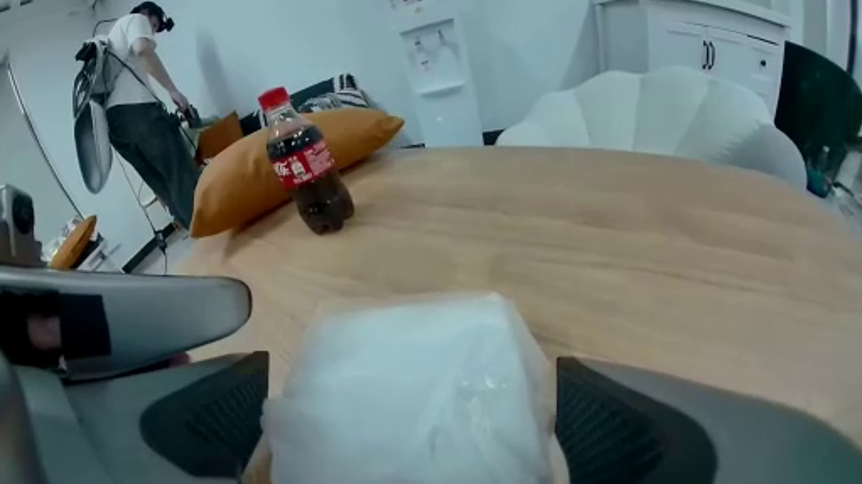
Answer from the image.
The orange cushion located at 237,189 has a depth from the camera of 0.31 metres.
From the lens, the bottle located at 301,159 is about 0.22 metres away.
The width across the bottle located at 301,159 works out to 0.05 metres.
